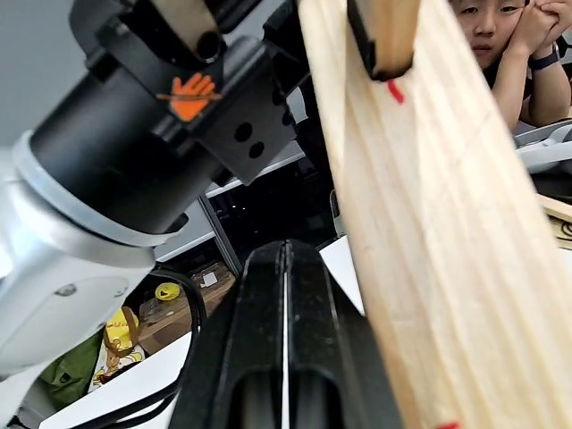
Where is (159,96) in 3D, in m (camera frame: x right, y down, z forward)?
(-0.037, -0.040, 0.081)

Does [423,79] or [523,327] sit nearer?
[523,327]

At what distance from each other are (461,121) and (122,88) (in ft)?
0.33

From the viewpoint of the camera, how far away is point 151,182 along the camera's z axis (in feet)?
0.30

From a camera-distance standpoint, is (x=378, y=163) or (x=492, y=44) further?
(x=492, y=44)

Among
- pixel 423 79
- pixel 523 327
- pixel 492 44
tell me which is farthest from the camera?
pixel 492 44

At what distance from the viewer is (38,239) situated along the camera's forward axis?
77 millimetres

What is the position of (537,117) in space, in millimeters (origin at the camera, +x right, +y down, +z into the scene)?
(697, -311, 740)

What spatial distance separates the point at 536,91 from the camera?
70.6cm

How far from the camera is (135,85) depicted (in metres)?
0.08

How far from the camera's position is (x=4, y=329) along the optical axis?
85 mm

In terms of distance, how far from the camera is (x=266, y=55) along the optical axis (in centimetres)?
8.7

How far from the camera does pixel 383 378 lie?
0.06 meters

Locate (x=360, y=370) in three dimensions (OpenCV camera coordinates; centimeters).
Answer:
(1.6, 3.0, 5.7)

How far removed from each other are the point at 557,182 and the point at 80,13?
0.62m

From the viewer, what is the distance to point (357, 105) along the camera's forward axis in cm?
8.7

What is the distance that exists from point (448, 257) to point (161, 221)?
0.09 m

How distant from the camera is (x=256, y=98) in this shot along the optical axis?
3.62 inches

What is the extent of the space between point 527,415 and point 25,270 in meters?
0.13

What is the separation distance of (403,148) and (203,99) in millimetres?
62

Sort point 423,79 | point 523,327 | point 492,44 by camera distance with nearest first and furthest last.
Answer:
point 523,327 < point 423,79 < point 492,44

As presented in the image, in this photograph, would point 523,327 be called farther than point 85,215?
No

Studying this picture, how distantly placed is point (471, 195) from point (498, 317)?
0.101ft
